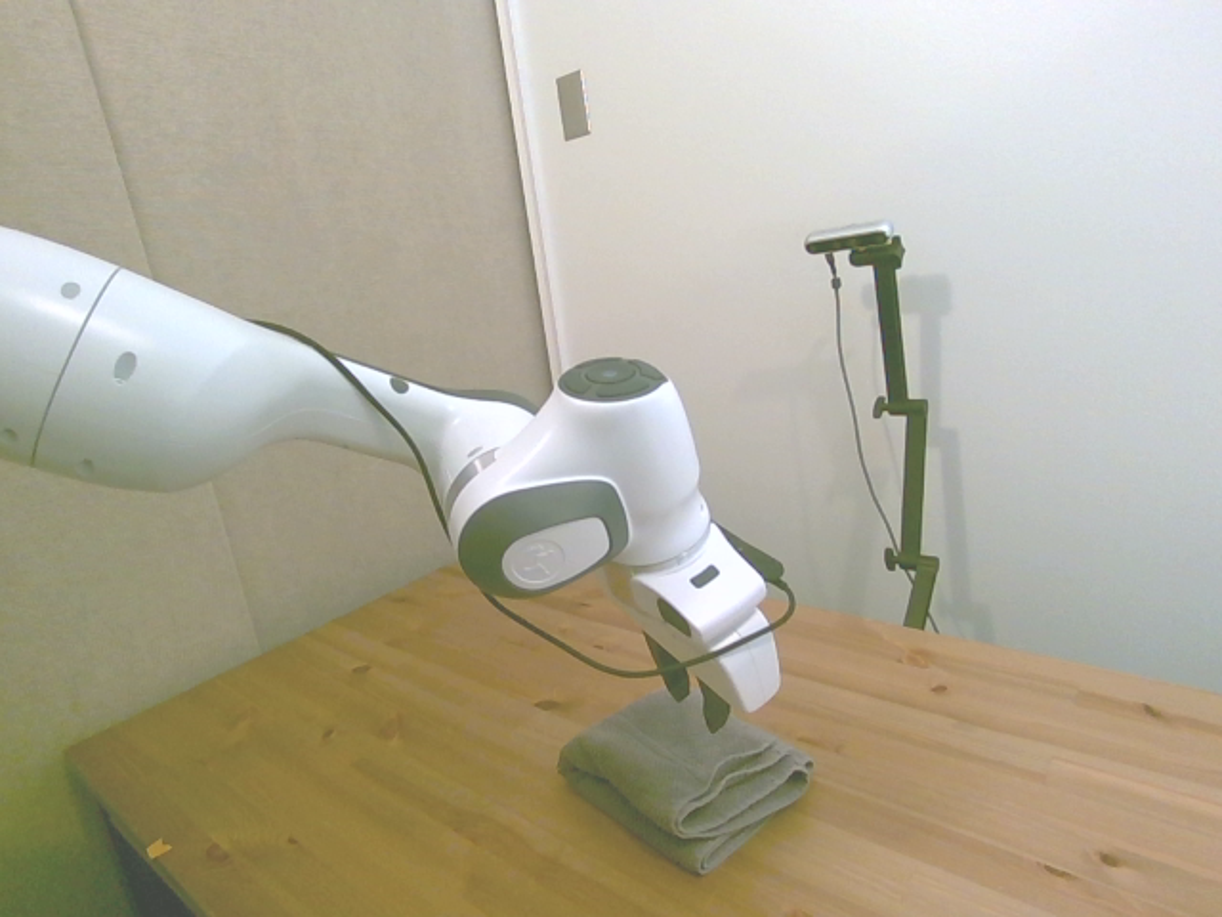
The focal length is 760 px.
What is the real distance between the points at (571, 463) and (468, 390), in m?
0.14
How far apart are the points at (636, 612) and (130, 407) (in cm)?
39.6
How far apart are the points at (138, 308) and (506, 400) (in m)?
0.26
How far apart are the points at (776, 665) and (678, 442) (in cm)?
17.7
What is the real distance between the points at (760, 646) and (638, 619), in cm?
13.7
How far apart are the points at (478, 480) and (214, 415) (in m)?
0.15
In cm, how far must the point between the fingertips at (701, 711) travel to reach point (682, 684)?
2.9
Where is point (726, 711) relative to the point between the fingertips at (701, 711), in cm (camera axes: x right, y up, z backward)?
1.7, 1.0, 2.9
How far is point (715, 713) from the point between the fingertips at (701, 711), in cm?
4.3
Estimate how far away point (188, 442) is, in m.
0.37
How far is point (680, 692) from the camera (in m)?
0.67
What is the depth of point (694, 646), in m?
0.56
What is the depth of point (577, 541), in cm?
46.8
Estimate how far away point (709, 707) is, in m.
0.61
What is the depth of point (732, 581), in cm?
51.4
